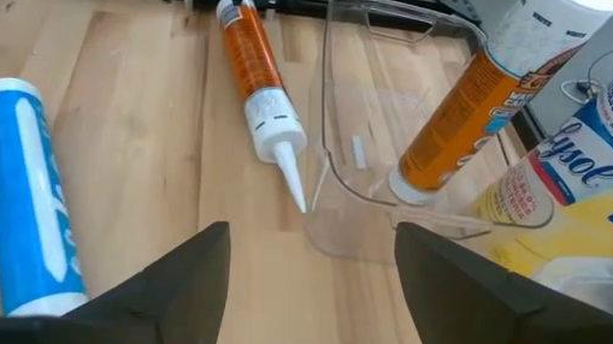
[request] Which sideways nudge to the upright orange tube located at 476,96 is the risky one with the Lysol wipes located at 595,159 nearby, right or left from the camera's view?
[reply] right
[request] To swap the places of the upright orange tube located at 476,96 and the Lysol wipes located at 595,159, which way in the image must the Lysol wipes located at 595,159 move, left or right?
[reply] left
